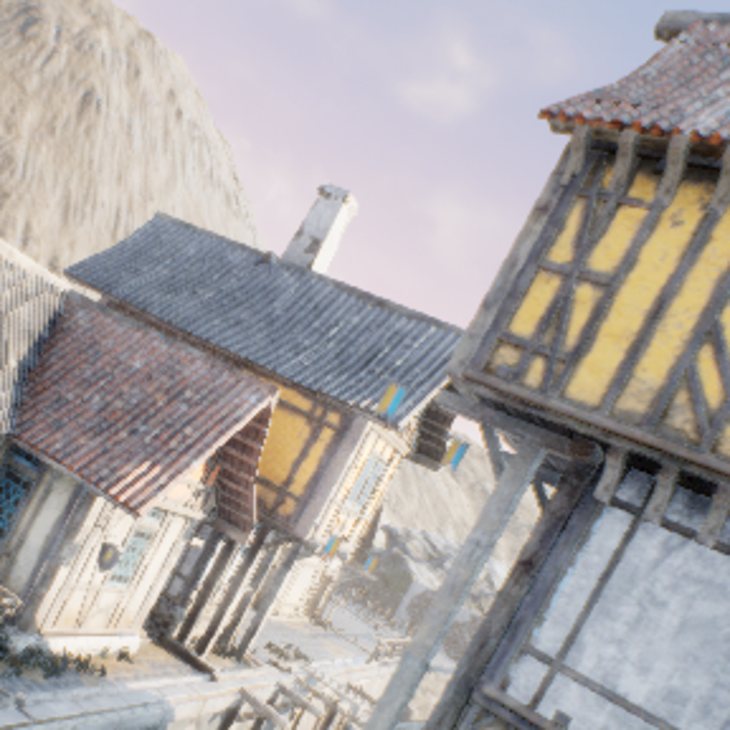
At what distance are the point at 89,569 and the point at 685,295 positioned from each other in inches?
411

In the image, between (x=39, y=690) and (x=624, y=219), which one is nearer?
(x=624, y=219)

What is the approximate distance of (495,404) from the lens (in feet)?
33.1

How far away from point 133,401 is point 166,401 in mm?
616

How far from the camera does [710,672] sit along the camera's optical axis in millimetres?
8240

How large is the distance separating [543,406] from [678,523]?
1.74 metres

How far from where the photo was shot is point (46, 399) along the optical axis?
14421mm

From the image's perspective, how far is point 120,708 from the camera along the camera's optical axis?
42.1 feet

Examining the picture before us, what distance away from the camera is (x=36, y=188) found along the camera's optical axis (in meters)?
75.5

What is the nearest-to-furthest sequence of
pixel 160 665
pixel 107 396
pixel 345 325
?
pixel 107 396 → pixel 160 665 → pixel 345 325

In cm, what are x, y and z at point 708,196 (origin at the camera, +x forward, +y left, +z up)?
(943, -333, 161)

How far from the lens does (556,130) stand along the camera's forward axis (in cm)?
1020

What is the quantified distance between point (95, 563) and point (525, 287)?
9097mm

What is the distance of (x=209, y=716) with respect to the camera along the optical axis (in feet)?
55.5

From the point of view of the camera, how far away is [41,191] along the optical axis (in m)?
75.9

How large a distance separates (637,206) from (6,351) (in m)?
10.7

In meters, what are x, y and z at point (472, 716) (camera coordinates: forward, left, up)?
(8.76, -1.13, -3.82)

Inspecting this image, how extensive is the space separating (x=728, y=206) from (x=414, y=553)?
5028 centimetres

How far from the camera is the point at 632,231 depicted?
377 inches

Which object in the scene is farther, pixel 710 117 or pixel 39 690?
pixel 39 690

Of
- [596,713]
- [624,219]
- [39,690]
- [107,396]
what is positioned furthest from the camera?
[107,396]

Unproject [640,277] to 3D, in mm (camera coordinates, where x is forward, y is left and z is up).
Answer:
(9366, -2714, 822)

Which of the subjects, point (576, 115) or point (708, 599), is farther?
point (576, 115)
